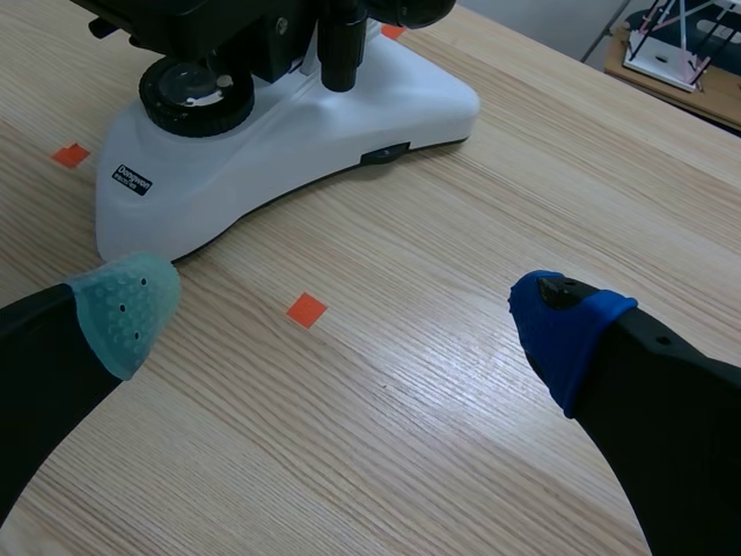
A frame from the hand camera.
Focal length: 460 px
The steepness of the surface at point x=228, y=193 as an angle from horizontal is 84 degrees.
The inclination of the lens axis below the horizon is 61 degrees.
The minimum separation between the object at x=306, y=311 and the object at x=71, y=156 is 196 mm.
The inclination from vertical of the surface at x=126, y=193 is 68 degrees.
